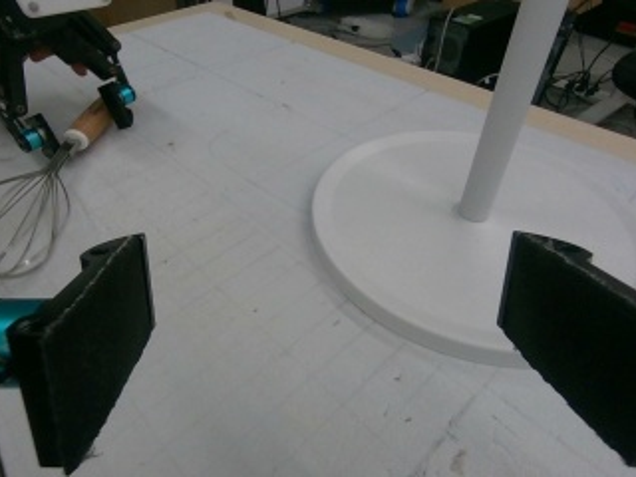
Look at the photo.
Point <301, 414> or point <215, 195>: which one is nearer the camera? Tell me briefly. -> Between point <301, 414> and point <215, 195>, the one more in the foreground is point <301, 414>.
Point <386, 189> or point <523, 40>: which one is nearer the camera? Tell me briefly. -> Between point <386, 189> and point <523, 40>, the one more in the foreground is point <523, 40>.
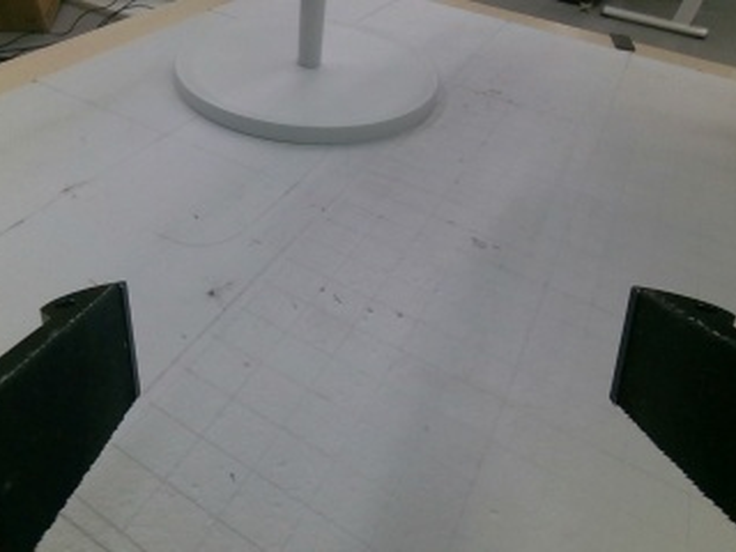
Point <412, 63> or point <17, 125>: which one is nearer the camera? Tell me briefly. -> Between point <412, 63> and point <17, 125>, the one more in the foreground is point <17, 125>.
Point <235, 382> or point <362, 72>: which one is nearer the camera? Tell me briefly. -> Between point <235, 382> and point <362, 72>, the one more in the foreground is point <235, 382>.
